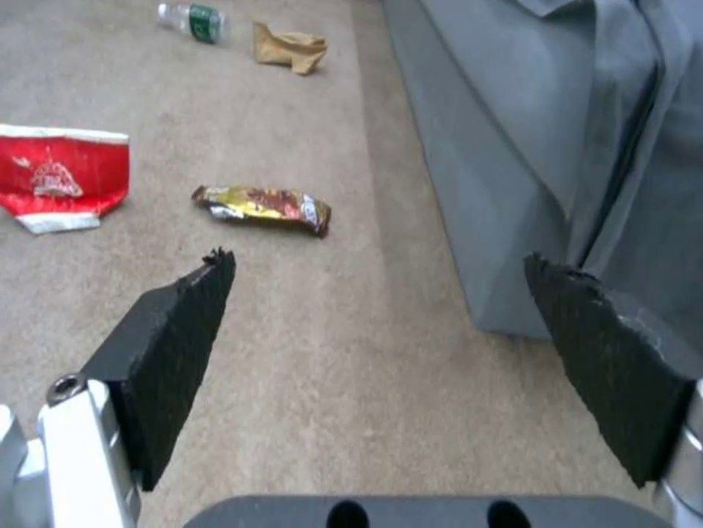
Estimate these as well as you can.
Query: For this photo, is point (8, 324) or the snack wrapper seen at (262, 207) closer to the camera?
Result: Point (8, 324)
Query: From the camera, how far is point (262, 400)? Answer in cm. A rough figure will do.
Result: About 36 cm
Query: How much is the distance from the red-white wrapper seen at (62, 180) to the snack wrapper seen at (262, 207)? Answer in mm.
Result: About 241 mm
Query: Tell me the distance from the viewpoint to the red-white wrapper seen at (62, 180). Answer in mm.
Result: About 436 mm
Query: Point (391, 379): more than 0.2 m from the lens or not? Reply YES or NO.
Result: YES
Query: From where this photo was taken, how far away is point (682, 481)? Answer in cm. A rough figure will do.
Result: About 7 cm
